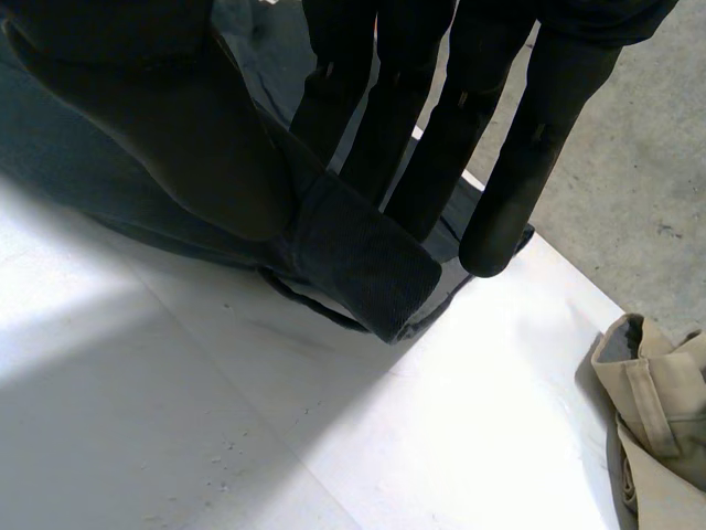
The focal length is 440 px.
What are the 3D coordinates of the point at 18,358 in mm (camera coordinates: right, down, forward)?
(-89, 26, 115)

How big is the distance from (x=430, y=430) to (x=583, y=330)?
271mm

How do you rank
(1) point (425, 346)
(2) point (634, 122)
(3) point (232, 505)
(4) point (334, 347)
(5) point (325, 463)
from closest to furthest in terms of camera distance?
(3) point (232, 505), (5) point (325, 463), (4) point (334, 347), (1) point (425, 346), (2) point (634, 122)

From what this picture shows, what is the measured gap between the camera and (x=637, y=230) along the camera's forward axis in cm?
54.6

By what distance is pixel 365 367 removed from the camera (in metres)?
0.192

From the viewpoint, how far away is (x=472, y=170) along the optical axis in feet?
2.034

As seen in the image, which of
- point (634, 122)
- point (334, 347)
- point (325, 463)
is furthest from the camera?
point (634, 122)

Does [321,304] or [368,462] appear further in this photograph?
[321,304]

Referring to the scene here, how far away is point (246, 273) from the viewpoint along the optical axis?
0.623 feet

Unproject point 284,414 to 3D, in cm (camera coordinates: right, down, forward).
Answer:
(-2.3, 5.3, 15.1)

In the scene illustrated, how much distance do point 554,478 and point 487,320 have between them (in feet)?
0.351

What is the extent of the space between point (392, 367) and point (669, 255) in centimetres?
50.8

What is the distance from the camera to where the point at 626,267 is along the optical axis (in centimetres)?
56.2

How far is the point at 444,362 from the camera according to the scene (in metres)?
0.231

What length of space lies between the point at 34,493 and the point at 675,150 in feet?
2.097

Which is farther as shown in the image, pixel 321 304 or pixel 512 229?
pixel 321 304

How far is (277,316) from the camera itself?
0.600 ft

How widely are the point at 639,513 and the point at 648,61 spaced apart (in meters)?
0.500

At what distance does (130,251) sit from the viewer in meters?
0.162

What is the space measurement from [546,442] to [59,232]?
248 mm

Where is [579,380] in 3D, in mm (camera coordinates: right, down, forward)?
(166, 86, 311)

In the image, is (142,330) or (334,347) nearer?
(142,330)

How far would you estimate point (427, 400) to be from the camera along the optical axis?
20.1cm
